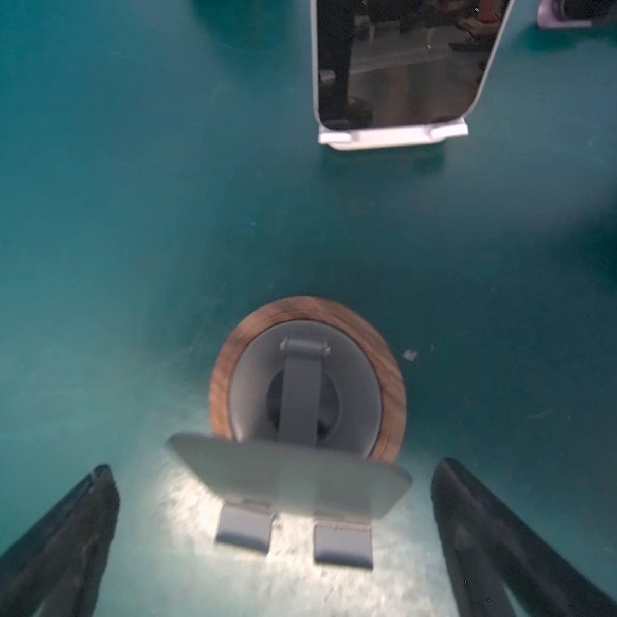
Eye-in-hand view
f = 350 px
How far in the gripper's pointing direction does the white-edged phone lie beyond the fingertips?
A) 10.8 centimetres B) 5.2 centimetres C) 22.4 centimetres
A) 10.8 centimetres
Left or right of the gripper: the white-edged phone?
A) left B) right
B) right
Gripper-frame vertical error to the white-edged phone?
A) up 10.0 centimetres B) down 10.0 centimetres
A) up 10.0 centimetres
